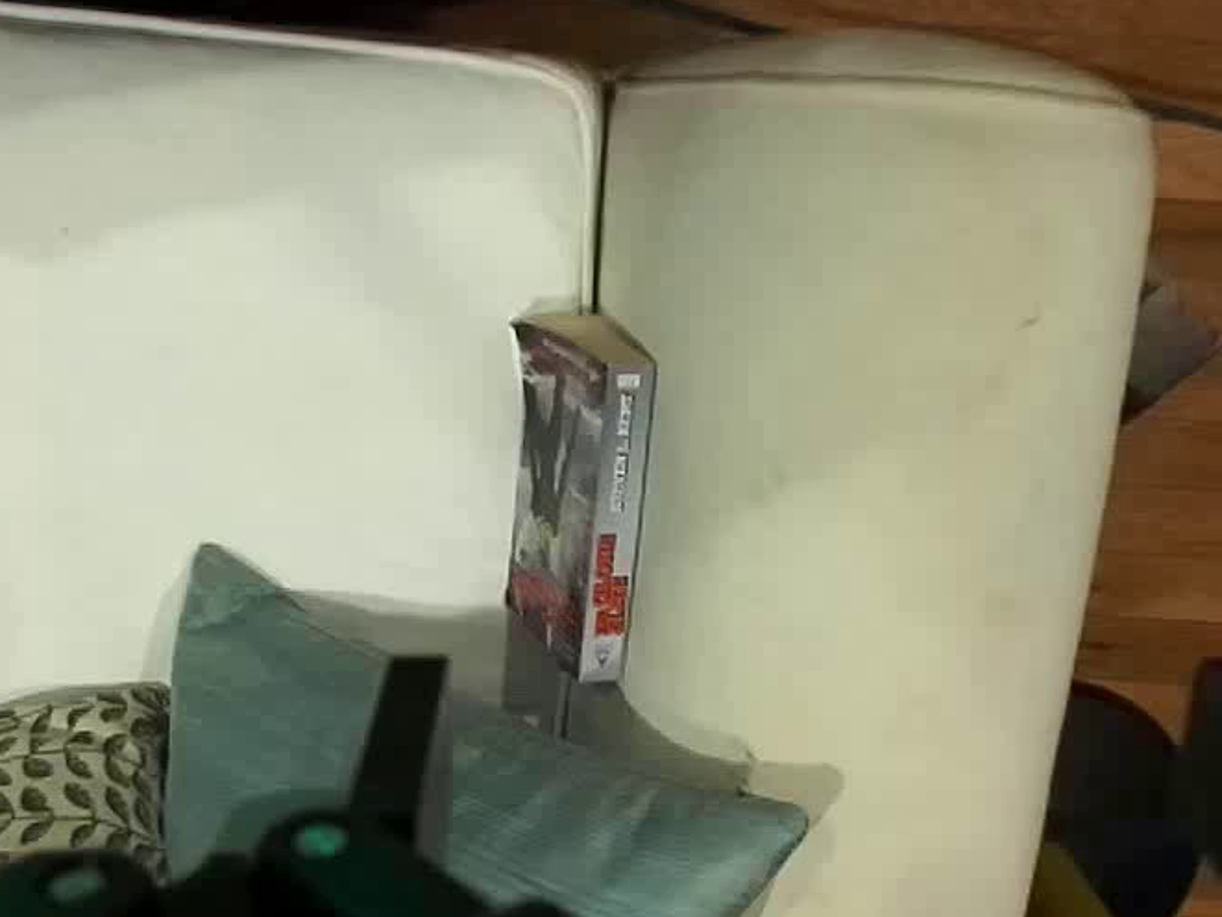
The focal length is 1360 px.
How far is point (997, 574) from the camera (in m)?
0.59
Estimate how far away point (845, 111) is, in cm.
57.2
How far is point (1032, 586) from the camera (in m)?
0.60
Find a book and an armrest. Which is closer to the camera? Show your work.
Book: at (586, 370), depth ≈ 67.5 cm
Armrest: at (875, 204), depth ≈ 57.0 cm
Compare the depths: 57.0 < 67.5
Closer: armrest
